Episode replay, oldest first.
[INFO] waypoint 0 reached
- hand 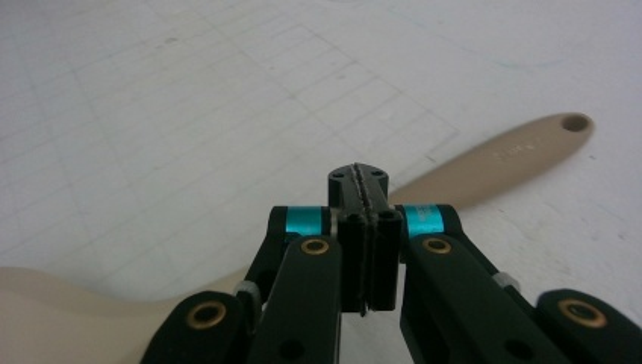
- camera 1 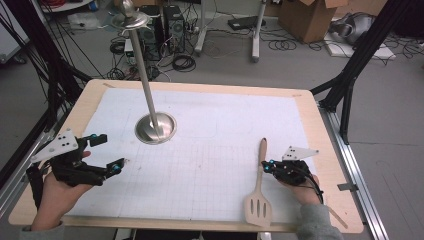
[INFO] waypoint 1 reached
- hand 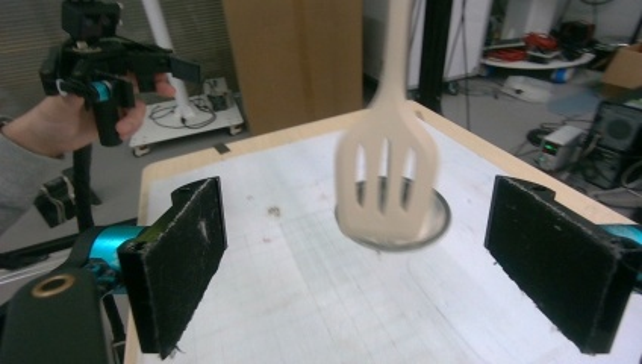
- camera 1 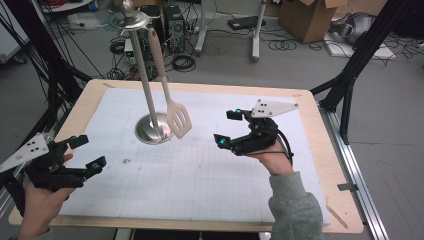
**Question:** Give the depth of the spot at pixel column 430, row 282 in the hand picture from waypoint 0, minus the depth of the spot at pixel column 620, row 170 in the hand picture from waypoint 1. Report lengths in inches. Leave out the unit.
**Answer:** -51.2

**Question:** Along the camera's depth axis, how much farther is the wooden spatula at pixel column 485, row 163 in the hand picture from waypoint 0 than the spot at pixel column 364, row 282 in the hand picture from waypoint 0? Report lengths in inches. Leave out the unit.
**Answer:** 3.0

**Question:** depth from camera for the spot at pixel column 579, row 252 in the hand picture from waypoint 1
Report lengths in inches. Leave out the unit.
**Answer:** 2.5

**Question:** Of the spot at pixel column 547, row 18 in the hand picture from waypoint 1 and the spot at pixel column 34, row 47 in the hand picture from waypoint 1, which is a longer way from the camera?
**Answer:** spot at pixel column 547, row 18 in the hand picture from waypoint 1

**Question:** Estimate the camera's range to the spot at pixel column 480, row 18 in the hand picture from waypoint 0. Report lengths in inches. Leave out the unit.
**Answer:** 8.8

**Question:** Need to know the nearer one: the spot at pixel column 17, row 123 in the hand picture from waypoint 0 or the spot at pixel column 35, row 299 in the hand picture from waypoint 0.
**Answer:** spot at pixel column 35, row 299 in the hand picture from waypoint 0

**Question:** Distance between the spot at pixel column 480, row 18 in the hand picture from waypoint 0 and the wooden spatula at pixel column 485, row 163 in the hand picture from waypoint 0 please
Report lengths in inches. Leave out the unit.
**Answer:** 5.1

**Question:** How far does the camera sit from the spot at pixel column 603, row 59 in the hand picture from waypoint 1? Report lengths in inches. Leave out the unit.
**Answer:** 100.4

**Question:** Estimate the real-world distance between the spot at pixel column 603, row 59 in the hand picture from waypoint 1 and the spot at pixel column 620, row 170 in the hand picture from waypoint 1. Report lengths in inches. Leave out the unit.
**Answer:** 69.9

